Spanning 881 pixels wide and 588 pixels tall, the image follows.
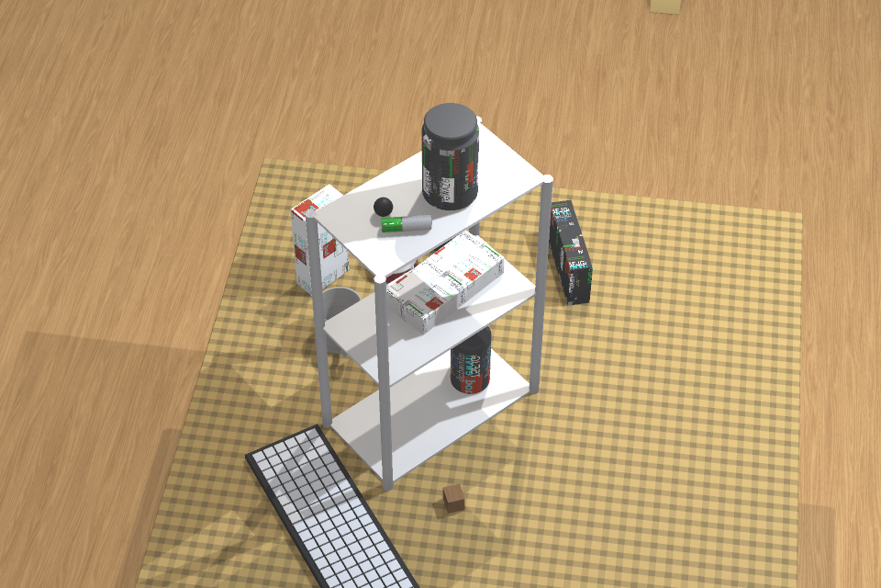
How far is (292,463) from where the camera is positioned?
9.330ft

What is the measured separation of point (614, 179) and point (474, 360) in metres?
1.534

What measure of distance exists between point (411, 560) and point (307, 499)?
7.65 inches

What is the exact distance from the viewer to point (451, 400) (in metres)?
2.942

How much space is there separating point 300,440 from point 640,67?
2040 mm

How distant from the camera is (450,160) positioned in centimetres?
246.4

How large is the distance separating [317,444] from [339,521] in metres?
0.154

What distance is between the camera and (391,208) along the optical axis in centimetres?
252.6

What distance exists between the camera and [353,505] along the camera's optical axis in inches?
109.85

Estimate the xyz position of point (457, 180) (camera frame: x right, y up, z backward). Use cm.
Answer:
(2.4, 15.9, -249.5)

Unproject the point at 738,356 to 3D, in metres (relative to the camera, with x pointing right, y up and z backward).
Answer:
(0.504, -0.105, -3.012)

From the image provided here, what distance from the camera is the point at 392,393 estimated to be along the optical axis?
2.951 m

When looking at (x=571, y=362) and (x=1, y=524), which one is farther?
(x=1, y=524)

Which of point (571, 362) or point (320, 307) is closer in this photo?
point (320, 307)

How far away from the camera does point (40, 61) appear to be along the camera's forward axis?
15.109 feet

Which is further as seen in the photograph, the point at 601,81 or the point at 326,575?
the point at 601,81

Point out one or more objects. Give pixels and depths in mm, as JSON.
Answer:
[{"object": "battery", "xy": [407, 223], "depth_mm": 2505}, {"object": "jar", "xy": [450, 156], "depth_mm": 2459}]

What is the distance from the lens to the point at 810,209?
4.253 metres
